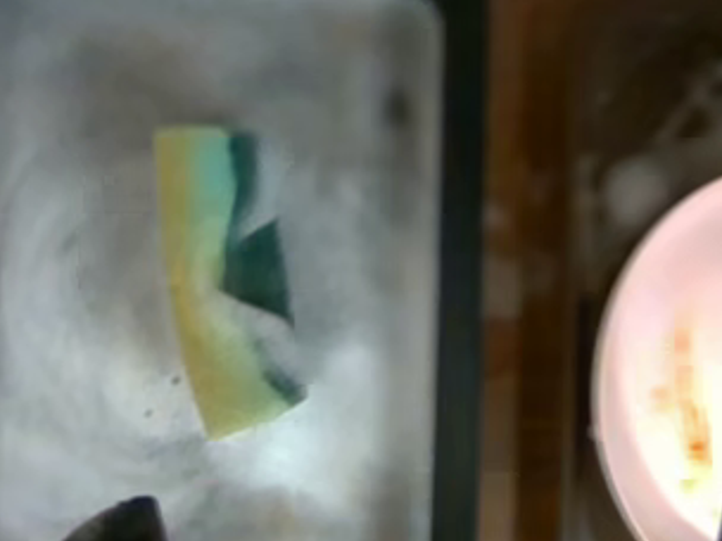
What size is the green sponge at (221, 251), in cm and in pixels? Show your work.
True size ≈ 9.0 cm
Endpoints: (199, 130), (254, 423)
Apparent size = √((254 − 199)² + (423 − 130)²) = 298 px
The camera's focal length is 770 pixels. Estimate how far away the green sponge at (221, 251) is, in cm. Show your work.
Depth = focal length × true size ÷ apparent size = 770 × 9.0 ÷ 298 = 23.3 cm
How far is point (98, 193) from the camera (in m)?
0.271
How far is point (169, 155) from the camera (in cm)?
23.0
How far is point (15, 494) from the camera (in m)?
0.257
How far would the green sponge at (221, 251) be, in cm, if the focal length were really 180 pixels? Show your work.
Depth = focal length × true size ÷ apparent size = 180 × 9.0 ÷ 298 = 5.4 cm
